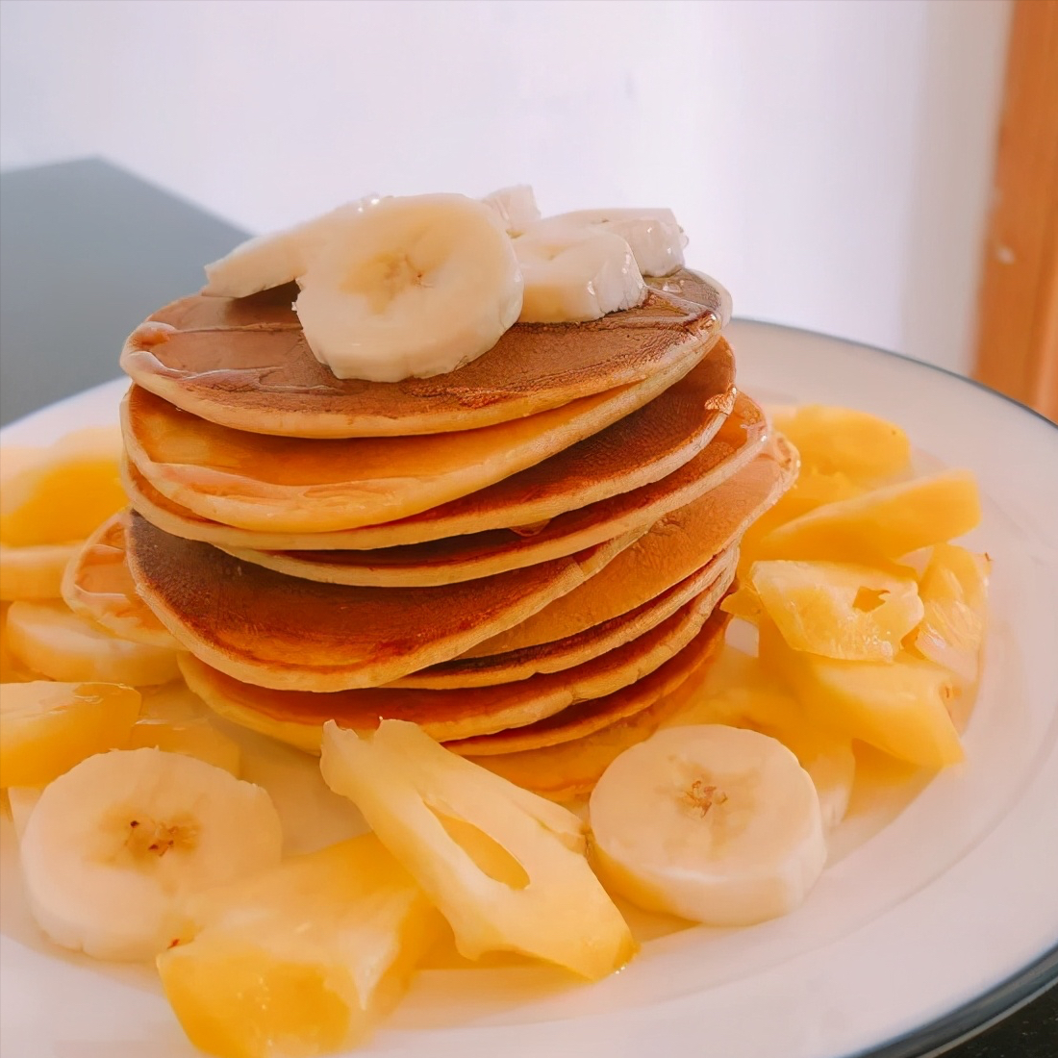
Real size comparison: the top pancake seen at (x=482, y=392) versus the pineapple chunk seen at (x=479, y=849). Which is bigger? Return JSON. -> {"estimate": "top pancake"}
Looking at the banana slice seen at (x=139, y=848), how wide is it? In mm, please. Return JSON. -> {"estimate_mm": 37}
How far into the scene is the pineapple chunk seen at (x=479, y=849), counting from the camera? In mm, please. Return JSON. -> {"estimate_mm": 238}
